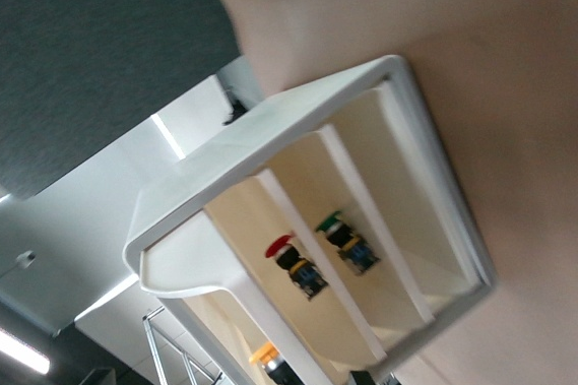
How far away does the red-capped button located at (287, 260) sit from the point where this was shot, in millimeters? approximately 455 mm
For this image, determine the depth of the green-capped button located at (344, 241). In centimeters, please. approximately 46.2 cm
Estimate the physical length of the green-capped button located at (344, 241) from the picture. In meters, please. approximately 0.078 m
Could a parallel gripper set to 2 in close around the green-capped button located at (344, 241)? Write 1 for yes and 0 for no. 1
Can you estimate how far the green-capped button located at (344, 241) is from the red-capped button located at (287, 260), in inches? approximately 2.8 in
